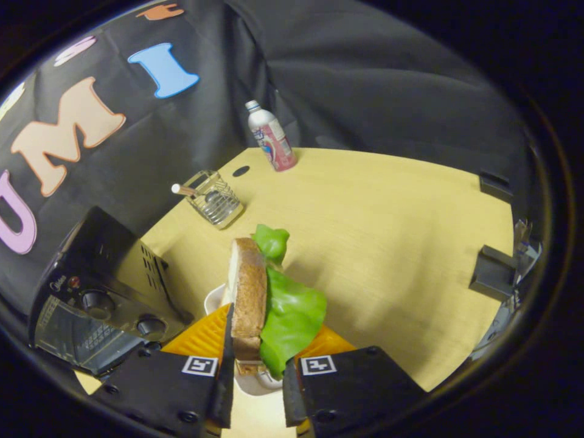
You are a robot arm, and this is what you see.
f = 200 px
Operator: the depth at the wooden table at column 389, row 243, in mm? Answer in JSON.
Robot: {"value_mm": 218}
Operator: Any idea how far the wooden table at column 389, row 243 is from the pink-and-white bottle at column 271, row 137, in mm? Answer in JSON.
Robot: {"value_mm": 307}
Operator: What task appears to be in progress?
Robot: Handling food
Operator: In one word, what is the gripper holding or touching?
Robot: Sandwich
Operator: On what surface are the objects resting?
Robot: A light wooden table
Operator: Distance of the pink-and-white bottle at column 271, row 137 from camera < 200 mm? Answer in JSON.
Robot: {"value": false}
